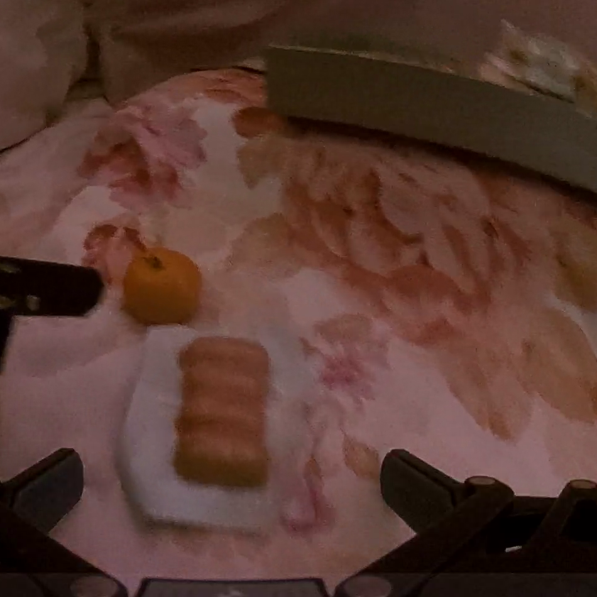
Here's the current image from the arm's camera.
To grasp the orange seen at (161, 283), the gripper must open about 4cm.
